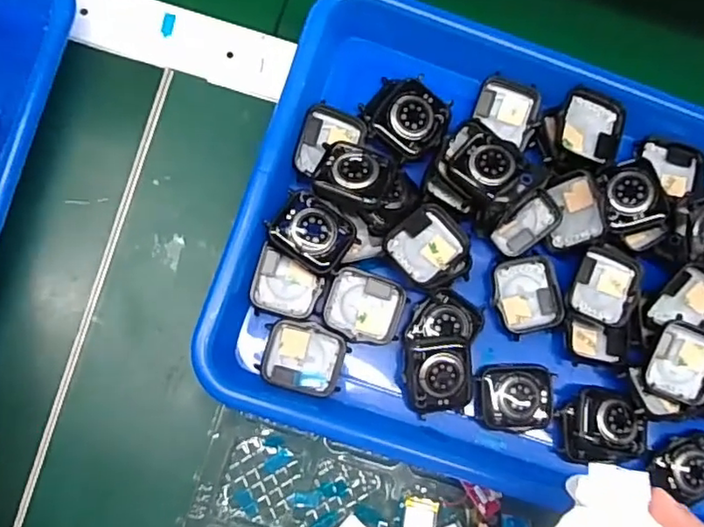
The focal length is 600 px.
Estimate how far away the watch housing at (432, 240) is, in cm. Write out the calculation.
Opposite edges: (404, 218), (455, 278)
Physical size ≈ 4.4 cm
Size in pixels = sqrt((455 - 404)^2 + (278 - 218)^2) = 79 px
Distance = focal length * physical size / size in pixels = 600 * 4.4 / 79 = 33.4 cm
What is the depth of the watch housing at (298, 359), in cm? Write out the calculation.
Opposite edges: (265, 346), (341, 369)
Physical size ≈ 4.3 cm
Size in pixels = sqrt((341 - 265)^2 + (369 - 346)^2) = 79 px
Distance = focal length * physical size / size in pixels = 600 * 4.3 / 79 = 32.7 cm
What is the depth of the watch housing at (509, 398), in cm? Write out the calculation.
Opposite edges: (475, 398), (552, 398)
Physical size ≈ 4.3 cm
Size in pixels = 552 - 475 = 77 px
Distance = focal length * physical size / size in pixels = 600 * 4.3 / 77 = 33.5 cm
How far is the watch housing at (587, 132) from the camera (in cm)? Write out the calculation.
Opposite edges: (592, 90), (592, 166)
Physical size ≈ 4.3 cm
Size in pixels = 166 - 90 = 76 px
Distance = focal length * physical size / size in pixels = 600 * 4.3 / 76 = 33.9 cm
